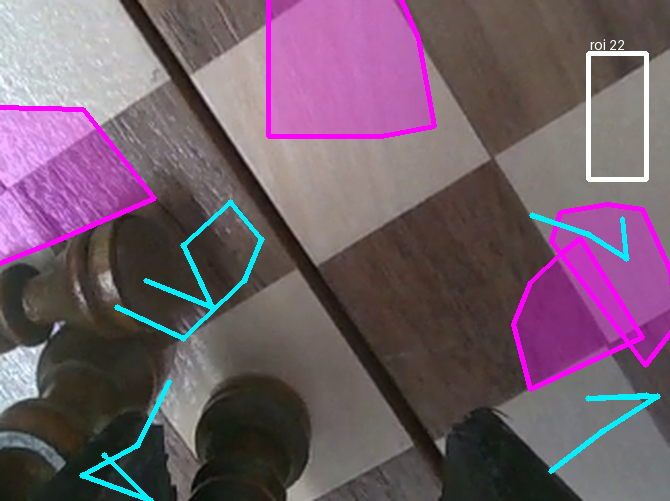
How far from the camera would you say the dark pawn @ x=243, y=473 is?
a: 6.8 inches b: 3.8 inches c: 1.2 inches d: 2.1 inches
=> b
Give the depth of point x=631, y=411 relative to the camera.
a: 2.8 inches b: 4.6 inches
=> b
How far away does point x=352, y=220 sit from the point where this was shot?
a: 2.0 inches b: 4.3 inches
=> b
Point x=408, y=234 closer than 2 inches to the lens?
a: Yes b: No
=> b
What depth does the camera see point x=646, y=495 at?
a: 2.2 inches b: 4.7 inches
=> b
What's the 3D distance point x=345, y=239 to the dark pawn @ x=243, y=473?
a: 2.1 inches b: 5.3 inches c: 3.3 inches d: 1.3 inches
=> d
